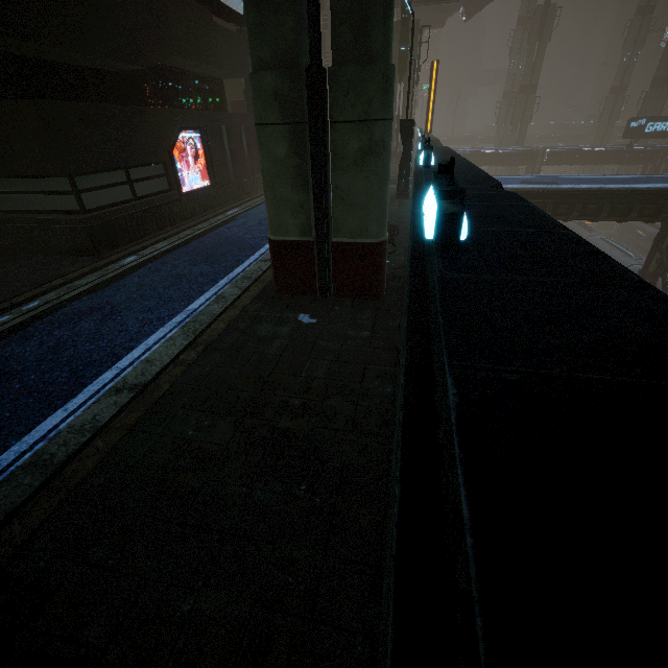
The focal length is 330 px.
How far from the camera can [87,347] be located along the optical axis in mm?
5262

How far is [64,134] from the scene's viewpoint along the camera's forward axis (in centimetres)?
793

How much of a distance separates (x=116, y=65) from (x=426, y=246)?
11841 millimetres

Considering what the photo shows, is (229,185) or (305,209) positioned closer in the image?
(305,209)

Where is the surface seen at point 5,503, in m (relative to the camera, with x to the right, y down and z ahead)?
(-3.01, 1.55, 3.06)

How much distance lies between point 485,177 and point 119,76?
12.2 metres

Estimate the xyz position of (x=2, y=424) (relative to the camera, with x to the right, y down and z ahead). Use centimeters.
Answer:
(-386, 105, 389)

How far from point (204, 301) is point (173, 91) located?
11793mm

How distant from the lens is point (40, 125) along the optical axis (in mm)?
7473

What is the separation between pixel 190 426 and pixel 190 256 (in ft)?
21.3

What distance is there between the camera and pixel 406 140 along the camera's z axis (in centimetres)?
1369

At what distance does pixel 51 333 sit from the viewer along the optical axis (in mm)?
5660

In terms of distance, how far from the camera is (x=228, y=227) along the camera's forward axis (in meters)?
11.6

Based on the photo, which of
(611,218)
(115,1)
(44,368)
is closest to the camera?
(44,368)

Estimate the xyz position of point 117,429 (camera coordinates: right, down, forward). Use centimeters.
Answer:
(-242, 107, 373)

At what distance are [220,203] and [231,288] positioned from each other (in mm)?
9396

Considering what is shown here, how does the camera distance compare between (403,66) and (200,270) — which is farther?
(403,66)

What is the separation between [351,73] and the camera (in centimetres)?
464

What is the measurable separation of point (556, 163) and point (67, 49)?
49646 mm

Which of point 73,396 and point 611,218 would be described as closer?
point 73,396

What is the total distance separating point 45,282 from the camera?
24.7 feet

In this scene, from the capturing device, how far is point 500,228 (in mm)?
3020

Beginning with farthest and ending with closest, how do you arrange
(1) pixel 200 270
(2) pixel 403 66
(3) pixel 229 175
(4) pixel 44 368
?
(2) pixel 403 66 > (3) pixel 229 175 > (1) pixel 200 270 > (4) pixel 44 368
